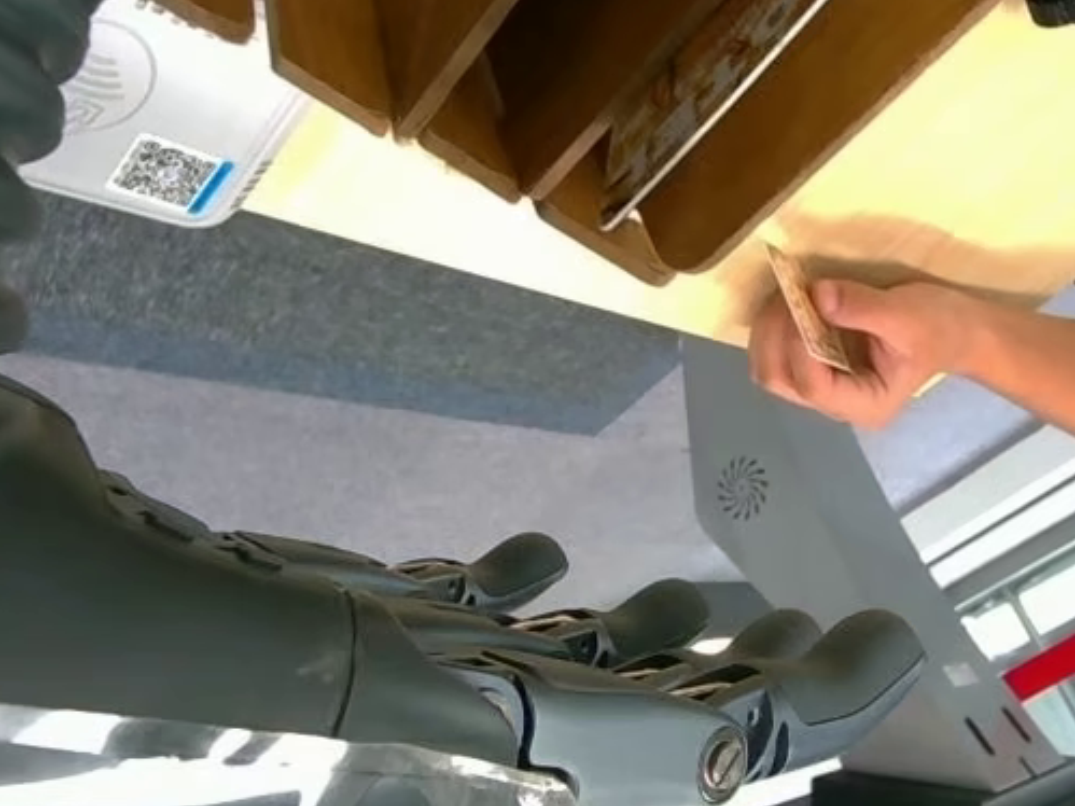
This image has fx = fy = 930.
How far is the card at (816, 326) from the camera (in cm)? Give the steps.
True size ≈ 6.3 cm
Opposite edges: (777, 248), (838, 369)
Size in the image = √((838 − 777)² + (369 − 248)²) = 136 px
Depth = focal length × true size / size in the image = 930 × 6.3 / 136 = 43.1 cm
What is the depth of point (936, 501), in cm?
327.1
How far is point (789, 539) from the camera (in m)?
1.209
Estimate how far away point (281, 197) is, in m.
0.286
